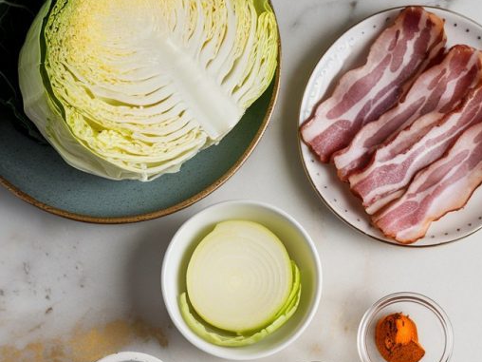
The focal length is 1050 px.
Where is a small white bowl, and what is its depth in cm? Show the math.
Position in the image: (293, 247)
Edge pixels: (167, 249), (319, 296)
Apparent size = sqrt((319 - 167)^2 + (296 - 249)^2) = 159 px
Physical size: about 10.9 cm
Depth = focal length * physical size / apparent size = 1050 * 10.9 / 159 = 72.0 cm
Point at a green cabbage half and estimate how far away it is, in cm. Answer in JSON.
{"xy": [148, 53], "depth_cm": 66.5}
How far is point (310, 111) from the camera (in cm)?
73.9
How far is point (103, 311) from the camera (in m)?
0.75
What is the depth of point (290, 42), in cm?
75.2
